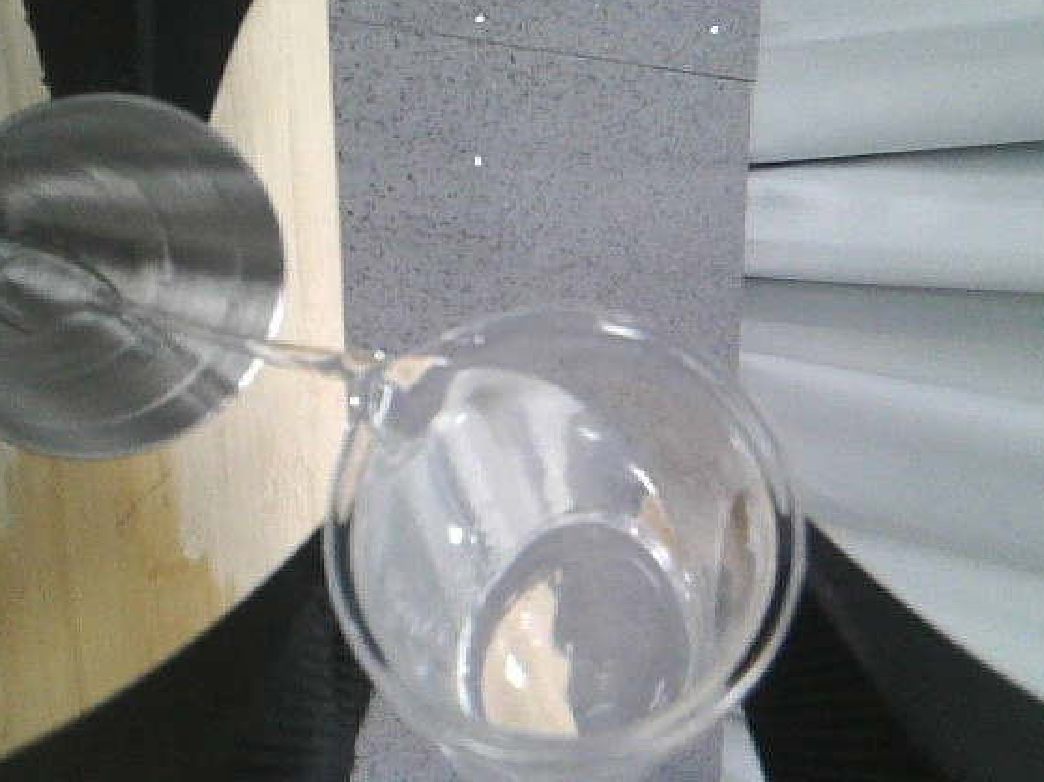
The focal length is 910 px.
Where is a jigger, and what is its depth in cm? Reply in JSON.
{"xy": [115, 266], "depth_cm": 13.7}
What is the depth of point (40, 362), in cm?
12.6
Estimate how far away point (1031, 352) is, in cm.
48.8
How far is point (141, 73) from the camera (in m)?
0.136
